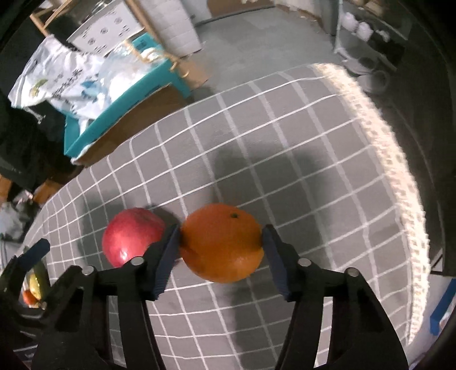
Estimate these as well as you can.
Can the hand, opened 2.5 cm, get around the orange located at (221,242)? no
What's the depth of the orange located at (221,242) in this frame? It's 10.5 cm away.
